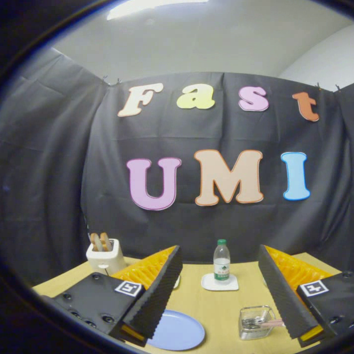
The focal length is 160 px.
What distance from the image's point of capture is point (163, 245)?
77.6cm

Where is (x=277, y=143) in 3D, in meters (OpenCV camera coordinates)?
(0.488, -0.206, 0.690)

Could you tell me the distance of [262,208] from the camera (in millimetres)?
673

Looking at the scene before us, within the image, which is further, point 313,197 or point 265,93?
point 265,93

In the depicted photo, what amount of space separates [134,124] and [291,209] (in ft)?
3.283

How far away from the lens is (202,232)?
73.4 centimetres

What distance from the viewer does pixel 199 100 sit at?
82.1 cm

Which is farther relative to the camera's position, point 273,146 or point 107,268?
point 273,146

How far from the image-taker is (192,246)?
74.0 centimetres

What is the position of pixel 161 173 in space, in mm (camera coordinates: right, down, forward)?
(-80, -20, 809)

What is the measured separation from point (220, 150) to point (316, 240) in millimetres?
765

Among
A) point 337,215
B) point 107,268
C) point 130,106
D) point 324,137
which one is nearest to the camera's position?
point 107,268

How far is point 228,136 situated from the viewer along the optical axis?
75.5 cm

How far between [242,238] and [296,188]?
0.396 meters

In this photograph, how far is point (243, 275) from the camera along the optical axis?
1.687ft

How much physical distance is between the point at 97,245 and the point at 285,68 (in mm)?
2436

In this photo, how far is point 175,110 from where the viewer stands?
843 millimetres

